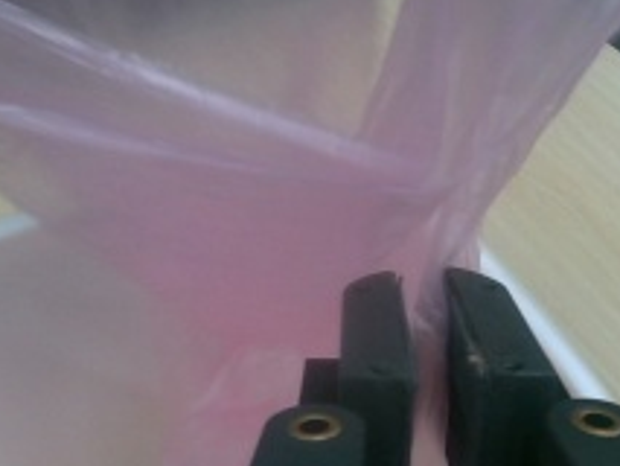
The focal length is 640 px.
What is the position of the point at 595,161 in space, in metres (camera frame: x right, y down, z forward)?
(0.186, -0.046, 0.401)

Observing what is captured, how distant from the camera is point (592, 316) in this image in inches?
12.56

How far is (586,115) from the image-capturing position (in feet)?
1.431

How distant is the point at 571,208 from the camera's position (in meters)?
0.372

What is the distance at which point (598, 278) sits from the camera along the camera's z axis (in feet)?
1.103

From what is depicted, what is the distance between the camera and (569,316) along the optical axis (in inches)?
12.56

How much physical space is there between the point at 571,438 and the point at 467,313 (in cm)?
2.9

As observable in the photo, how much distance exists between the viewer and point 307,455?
2.47 inches

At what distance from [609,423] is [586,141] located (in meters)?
0.392

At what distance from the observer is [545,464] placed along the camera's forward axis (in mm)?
65

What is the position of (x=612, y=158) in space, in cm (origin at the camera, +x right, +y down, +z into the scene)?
(19.9, -4.9, 40.5)

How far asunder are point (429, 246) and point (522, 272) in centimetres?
23.7

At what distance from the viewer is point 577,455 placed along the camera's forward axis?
60mm

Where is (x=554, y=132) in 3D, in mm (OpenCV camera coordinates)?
(166, -68, 422)

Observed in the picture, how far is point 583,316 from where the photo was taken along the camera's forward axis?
319 mm
